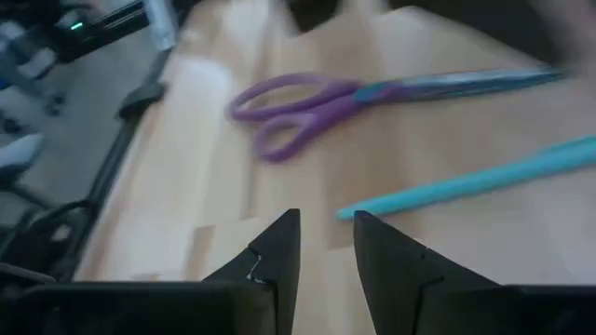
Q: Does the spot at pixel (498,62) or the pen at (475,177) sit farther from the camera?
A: spot at pixel (498,62)
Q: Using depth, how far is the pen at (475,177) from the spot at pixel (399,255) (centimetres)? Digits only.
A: 9
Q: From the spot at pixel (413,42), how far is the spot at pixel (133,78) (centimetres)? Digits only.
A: 33
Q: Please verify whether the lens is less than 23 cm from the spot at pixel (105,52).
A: No.
